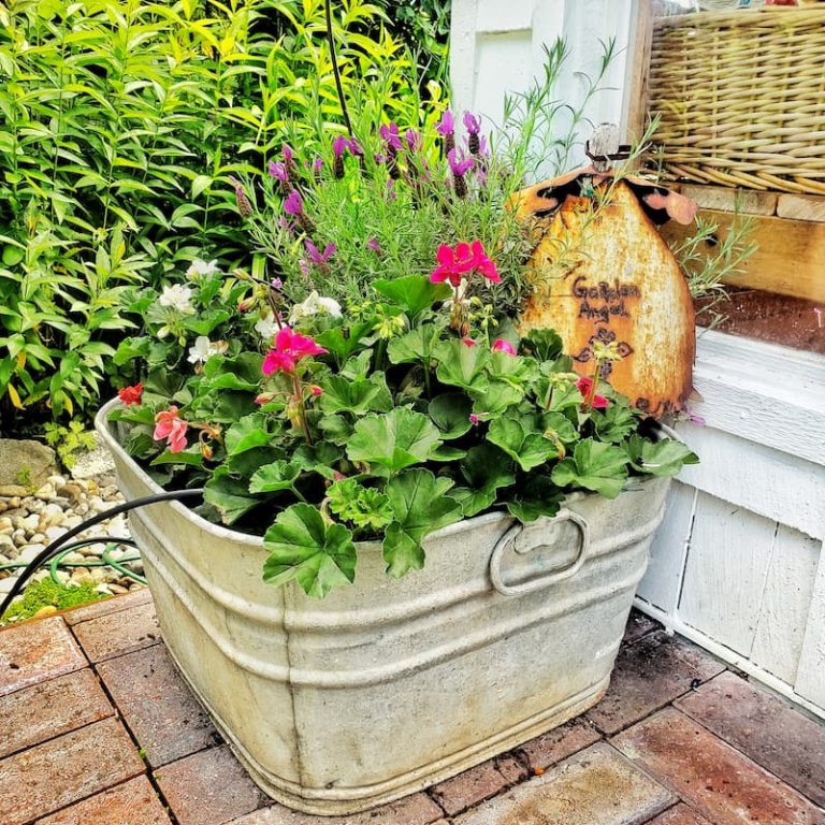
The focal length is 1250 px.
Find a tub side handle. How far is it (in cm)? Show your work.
Location: (547, 576)
Edges: (491, 580), (589, 533)
Size in the image = √((589 - 491)² + (580 - 533)²) = 109 px
Real size ≈ 12.8 cm
Distance from the camera = focal length · real size / size in the image = 1250 · 12.8 / 109 = 146.8 cm
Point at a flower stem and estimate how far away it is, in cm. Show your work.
Location: (302, 409)
Edges: (294, 375), (310, 446)
Size in the image = √((310 - 294)² + (446 - 375)²) = 73 px
Real size ≈ 8.4 cm
Distance from the camera = focal length · real size / size in the image = 1250 · 8.4 / 73 = 143.8 cm
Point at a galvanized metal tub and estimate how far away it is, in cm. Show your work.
Location: (393, 642)
Edges: (174, 660), (625, 621)
Size in the image = √((625 - 174)² + (660 - 621)²) = 453 px
Real size ≈ 53.8 cm
Distance from the camera = focal length · real size / size in the image = 1250 · 53.8 / 453 = 148.5 cm
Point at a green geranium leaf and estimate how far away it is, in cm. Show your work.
Location: (415, 518)
Edges: (394, 577), (431, 473)
Size in the image = √((431 - 394)² + (577 - 473)²) = 110 px
Real size ≈ 11.9 cm
Distance from the camera = focal length · real size / size in the image = 1250 · 11.9 / 110 = 135.2 cm
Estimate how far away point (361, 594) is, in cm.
136.3
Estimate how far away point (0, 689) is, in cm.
174.4
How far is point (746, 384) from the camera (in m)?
1.720
